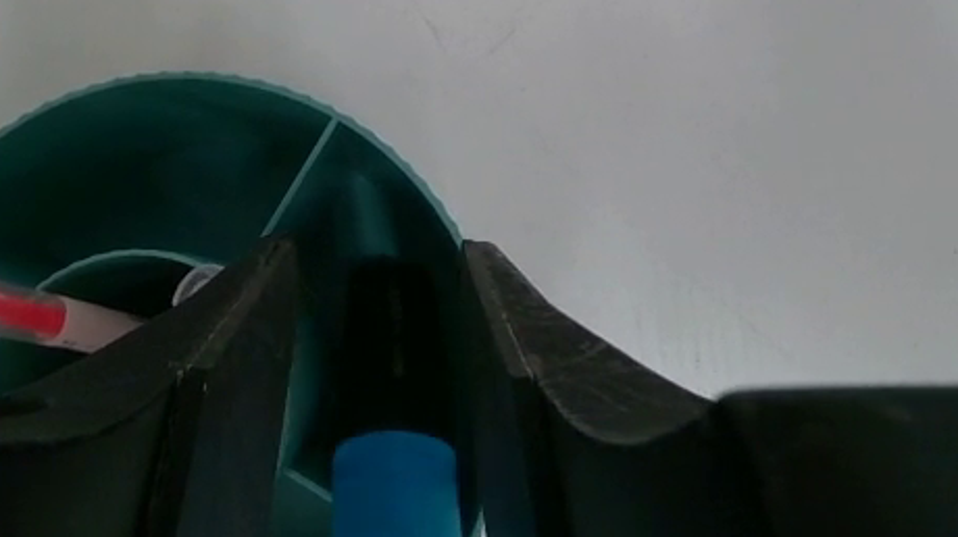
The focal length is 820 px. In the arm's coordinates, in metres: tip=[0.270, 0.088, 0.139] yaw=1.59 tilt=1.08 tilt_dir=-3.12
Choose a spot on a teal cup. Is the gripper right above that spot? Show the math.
Teal cup: at (48, 138)
Going straight down, the gripper lands at: (381, 251)
Error right in the image ≈ -0.085 m
Error up in the image ≈ 0.031 m
Image right, in the arm's axes = (cos(yaw), sin(yaw)) = (cos(1.59), sin(1.59)) = (-0.019, 1.000)
Image up, in the arm's axes = (-sin(yaw), cos(yaw)) = (-1.000, -0.019)
Move = error right * image right + error up * image up = -0.085 * (-0.019, 1.000) + 0.031 * (-1.000, -0.019) = (-0.029, -0.086) m
Target = tip + move = (0.270, 0.088) + (-0.029, -0.086) = (0.241, 0.002) m
Length of the move = sqrt((-0.029)^2 + (-0.086)^2) = 0.091 m
Lined up (within 0.02 m)? 0.091 >= 0.02, so no
